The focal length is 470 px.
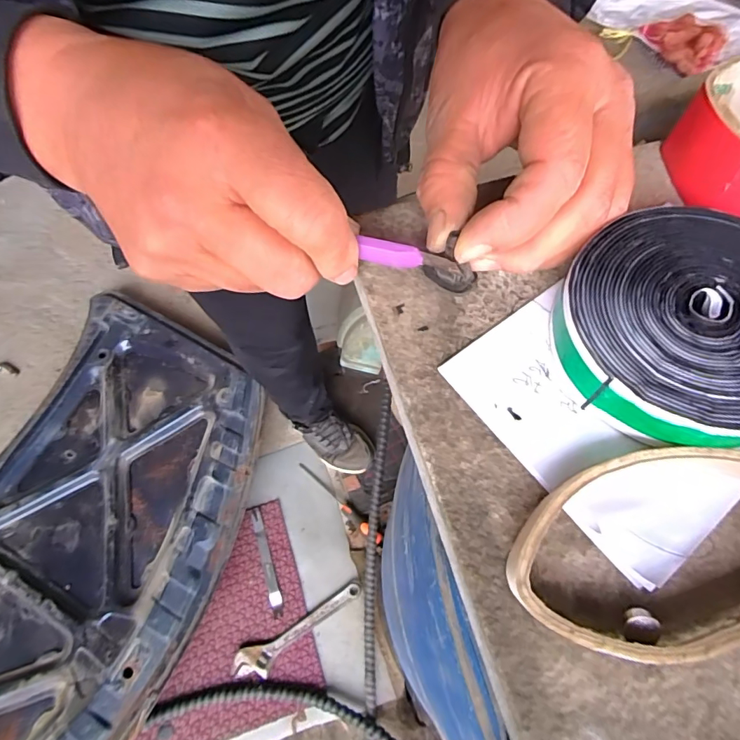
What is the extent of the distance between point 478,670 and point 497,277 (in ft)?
0.53

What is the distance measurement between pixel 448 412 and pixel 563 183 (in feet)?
0.31

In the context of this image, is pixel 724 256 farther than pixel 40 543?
No

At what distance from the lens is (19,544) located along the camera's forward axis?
41.96 inches

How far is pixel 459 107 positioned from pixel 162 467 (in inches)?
44.45

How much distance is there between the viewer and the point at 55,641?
3.087ft

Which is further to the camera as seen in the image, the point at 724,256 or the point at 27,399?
the point at 27,399

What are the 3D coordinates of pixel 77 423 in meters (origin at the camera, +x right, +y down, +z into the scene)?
(-0.752, 0.138, 1.201)

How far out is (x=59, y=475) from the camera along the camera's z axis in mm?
1126

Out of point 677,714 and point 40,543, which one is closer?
point 677,714

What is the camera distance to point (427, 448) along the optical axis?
18.0 cm

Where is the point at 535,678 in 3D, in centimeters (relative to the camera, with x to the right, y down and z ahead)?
(5.2, 9.7, 14.7)

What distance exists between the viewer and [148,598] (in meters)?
0.95

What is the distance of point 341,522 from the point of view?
1083 millimetres

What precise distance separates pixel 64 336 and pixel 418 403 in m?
1.49

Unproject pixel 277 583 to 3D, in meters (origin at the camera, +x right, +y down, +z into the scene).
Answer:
(-0.199, 0.460, 1.006)

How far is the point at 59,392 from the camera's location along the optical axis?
4.075ft

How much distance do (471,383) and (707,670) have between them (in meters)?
0.12

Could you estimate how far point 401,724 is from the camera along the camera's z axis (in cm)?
89.8

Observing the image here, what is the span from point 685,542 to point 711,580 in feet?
0.05

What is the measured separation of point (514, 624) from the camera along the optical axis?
0.501ft

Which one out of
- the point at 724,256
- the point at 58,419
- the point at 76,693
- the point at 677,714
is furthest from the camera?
the point at 58,419

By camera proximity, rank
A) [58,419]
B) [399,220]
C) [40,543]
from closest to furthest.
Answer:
[399,220], [40,543], [58,419]
